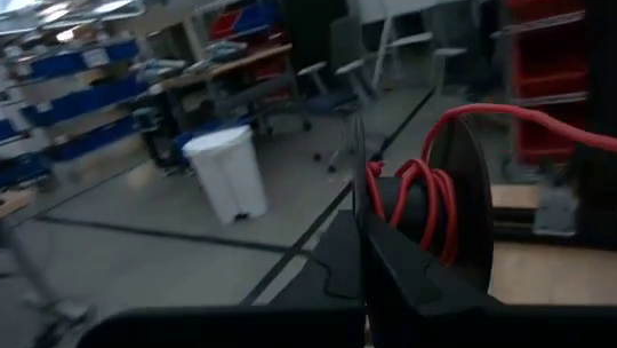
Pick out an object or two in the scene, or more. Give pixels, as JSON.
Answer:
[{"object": "flange", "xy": [360, 175]}]

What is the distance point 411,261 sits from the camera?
0.237ft

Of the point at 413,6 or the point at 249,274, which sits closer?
the point at 249,274

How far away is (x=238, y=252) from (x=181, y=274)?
35.5 centimetres

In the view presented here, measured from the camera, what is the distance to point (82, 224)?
11.504 feet

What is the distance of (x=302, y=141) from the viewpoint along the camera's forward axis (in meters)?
4.01

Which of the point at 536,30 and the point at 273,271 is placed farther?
the point at 273,271

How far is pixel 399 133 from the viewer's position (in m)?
3.40

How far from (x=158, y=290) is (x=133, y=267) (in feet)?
1.45

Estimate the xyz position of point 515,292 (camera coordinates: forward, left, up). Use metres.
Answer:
(0.470, -0.273, -0.156)

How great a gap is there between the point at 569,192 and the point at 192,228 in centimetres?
259.7

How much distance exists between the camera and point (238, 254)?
2.29 meters

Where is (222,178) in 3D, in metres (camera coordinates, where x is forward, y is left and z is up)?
(2.537, 0.577, -0.026)

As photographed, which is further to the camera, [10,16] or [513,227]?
[10,16]

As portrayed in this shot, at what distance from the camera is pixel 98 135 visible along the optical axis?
4.75 metres

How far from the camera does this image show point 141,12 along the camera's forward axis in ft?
17.83

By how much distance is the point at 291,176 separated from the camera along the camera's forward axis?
318.3cm
